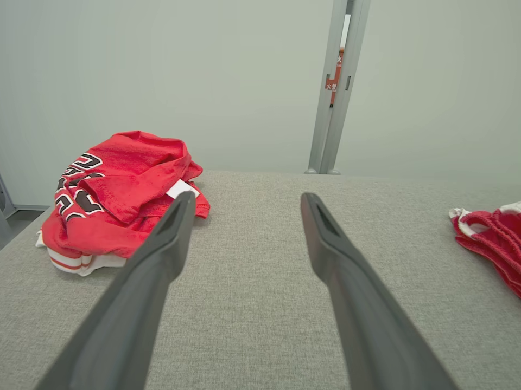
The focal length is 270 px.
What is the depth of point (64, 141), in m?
0.74
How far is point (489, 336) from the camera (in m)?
0.20
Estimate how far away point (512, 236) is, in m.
0.25
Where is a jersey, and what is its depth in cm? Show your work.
Location: (120, 190)
Edge pixels: (36, 246), (191, 158)
Span in the image = √((191 − 36)² + (246 − 158)²) = 178 px
Real span ≈ 20.6 cm
Depth = focal length × real span / span in the image = 270 × 20.6 / 178 = 31.2 cm
